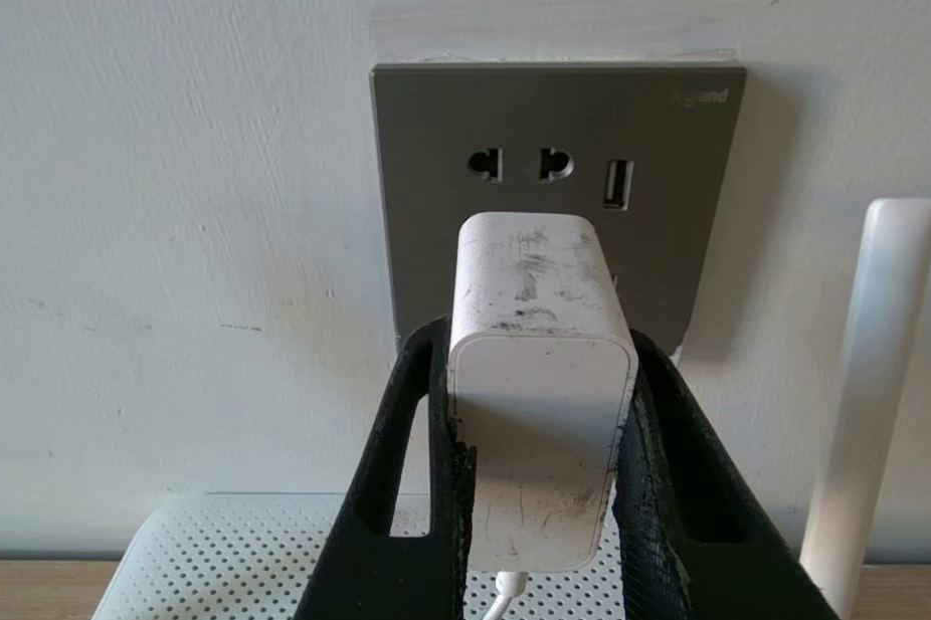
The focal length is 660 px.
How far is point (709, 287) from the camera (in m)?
0.201
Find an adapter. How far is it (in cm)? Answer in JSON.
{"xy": [538, 403], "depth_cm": 10.2}
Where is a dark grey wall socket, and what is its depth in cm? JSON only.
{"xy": [560, 122], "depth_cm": 16.5}
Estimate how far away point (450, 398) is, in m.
0.102
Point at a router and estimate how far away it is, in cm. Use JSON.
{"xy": [232, 592], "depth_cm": 22.9}
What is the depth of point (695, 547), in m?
0.077
